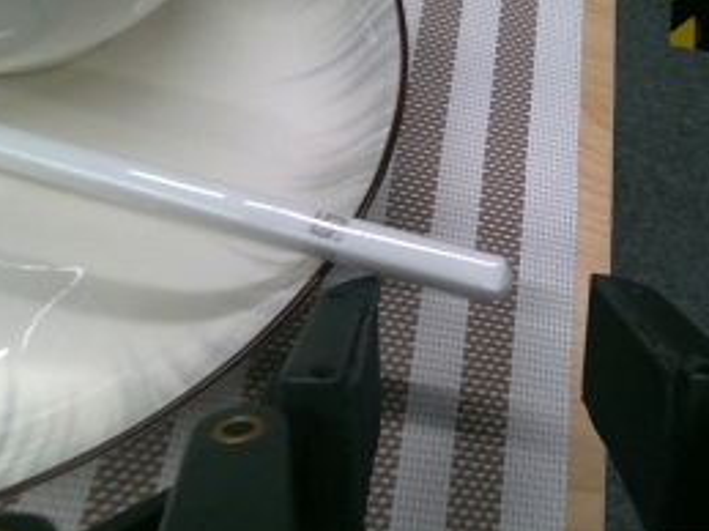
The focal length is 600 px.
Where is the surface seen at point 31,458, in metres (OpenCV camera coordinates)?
(-0.048, 0.029, 0.095)

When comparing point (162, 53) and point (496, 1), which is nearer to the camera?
point (162, 53)

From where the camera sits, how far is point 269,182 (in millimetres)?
134

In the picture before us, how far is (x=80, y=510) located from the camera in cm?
11.6

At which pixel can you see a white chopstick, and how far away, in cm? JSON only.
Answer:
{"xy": [184, 198], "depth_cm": 12.4}

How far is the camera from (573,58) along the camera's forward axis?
171mm

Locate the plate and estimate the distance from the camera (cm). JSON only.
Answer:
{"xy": [61, 406], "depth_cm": 10.9}

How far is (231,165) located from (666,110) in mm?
1043

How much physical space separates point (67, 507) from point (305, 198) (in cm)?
7.4

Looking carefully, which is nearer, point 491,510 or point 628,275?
point 491,510

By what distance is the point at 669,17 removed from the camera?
106.6 cm

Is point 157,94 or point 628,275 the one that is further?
point 628,275

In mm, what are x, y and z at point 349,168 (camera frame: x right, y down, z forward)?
(-1, -19, 121)

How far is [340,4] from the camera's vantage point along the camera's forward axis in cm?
14.1

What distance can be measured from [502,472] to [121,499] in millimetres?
75

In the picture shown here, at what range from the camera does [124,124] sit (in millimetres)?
139

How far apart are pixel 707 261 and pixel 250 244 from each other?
935 mm

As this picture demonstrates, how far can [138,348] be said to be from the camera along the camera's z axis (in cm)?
11.6

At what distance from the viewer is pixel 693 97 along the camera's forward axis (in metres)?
0.994
